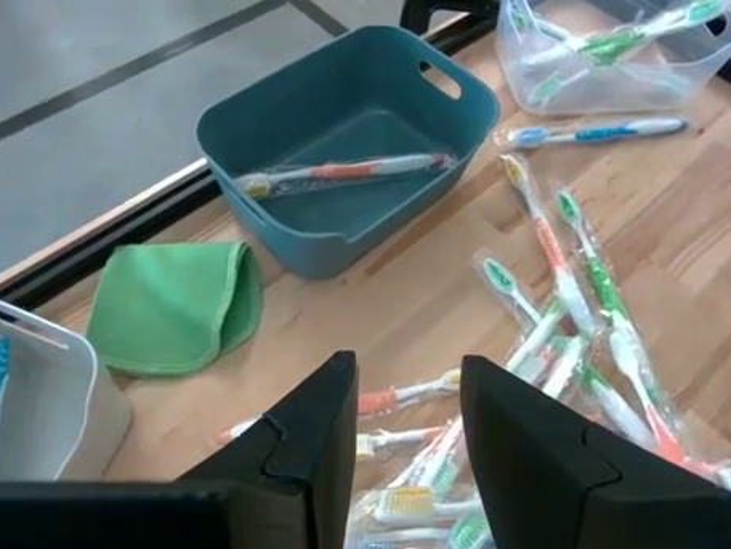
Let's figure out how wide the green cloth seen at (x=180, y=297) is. About 11.3 centimeters.
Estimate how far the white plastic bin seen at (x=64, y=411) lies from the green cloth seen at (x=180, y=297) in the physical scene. About 10.1 centimeters.
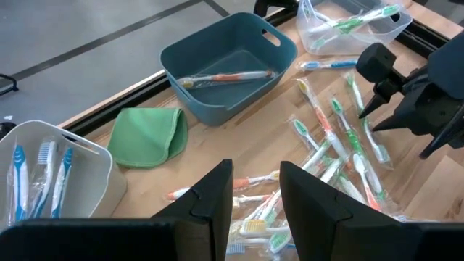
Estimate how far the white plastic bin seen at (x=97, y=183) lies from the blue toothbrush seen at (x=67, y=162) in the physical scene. About 4.7 centimeters.
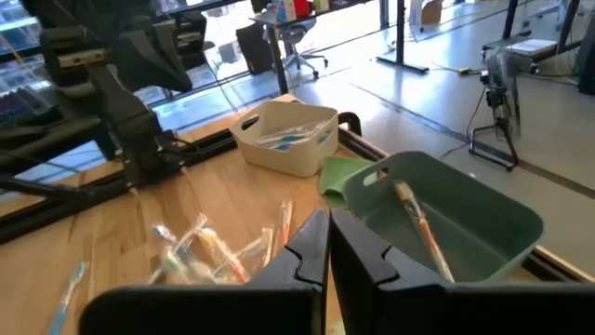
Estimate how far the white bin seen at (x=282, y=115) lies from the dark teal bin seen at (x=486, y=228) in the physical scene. About 44.8 centimeters.
